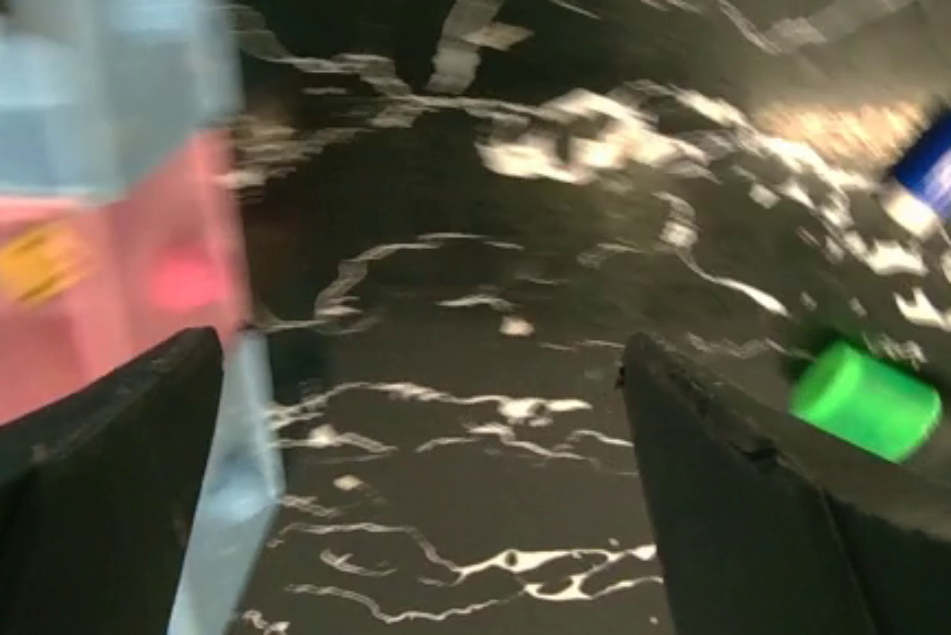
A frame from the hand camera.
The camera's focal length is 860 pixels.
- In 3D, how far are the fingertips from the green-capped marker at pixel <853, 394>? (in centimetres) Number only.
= 15.7
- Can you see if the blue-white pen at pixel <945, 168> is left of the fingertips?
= No
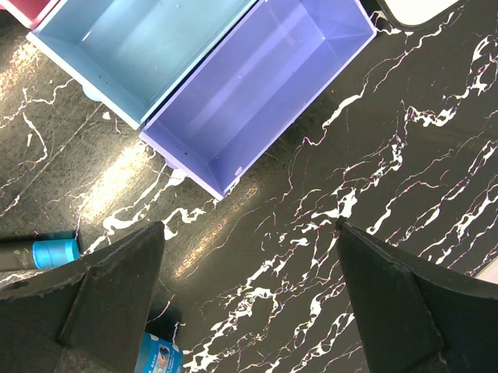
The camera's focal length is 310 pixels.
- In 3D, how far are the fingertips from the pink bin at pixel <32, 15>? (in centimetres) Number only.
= 16.7
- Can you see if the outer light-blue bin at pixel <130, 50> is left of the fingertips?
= Yes
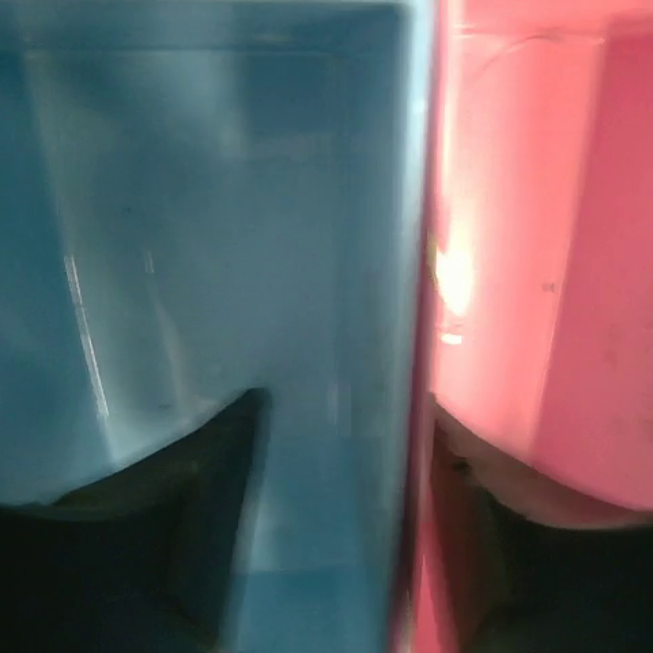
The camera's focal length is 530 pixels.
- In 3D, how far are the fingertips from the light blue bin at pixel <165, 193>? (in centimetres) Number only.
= 7.2
